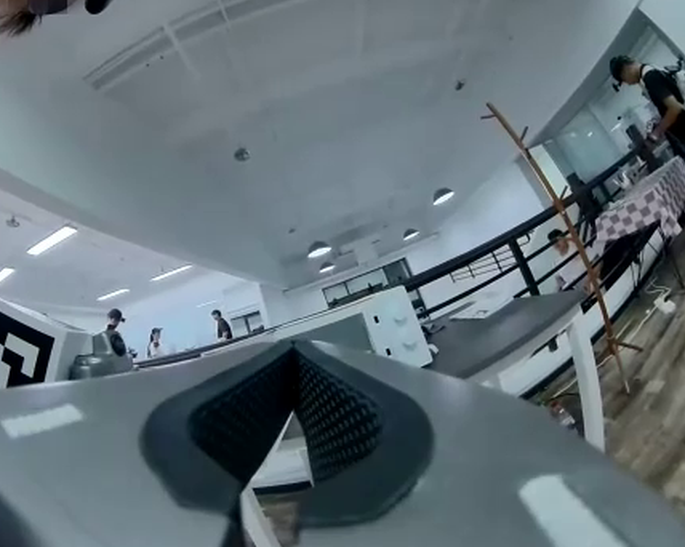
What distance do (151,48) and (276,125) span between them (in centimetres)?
188.9

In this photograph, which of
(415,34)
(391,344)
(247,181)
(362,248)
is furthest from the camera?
(362,248)

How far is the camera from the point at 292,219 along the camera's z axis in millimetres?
5229

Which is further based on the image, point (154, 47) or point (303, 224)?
point (303, 224)

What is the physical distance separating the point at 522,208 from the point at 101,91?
6470 mm

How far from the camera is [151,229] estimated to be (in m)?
1.94

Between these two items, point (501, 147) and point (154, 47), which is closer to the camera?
point (154, 47)

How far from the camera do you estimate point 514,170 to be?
13.814ft

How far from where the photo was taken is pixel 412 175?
552.2cm

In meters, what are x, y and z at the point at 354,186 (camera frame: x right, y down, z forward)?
(0.295, -1.876, 5.061)

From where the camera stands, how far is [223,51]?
155.7 cm

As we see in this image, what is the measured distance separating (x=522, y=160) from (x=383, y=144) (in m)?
2.85

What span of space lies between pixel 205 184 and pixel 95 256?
8.780 ft

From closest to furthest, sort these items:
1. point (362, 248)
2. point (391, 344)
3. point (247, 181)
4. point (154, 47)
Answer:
point (391, 344) → point (154, 47) → point (247, 181) → point (362, 248)

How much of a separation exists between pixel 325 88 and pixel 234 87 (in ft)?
3.91

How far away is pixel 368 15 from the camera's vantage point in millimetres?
1747

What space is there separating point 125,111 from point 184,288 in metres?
4.37

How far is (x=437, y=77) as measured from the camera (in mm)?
2992

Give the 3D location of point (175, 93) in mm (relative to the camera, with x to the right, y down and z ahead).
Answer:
(-1723, -1856, 1711)

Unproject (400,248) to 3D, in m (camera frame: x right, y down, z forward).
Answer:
(1.709, -0.692, 7.097)

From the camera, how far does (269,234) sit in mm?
5340

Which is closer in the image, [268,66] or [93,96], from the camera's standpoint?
[93,96]

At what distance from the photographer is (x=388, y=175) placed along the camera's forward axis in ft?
16.84
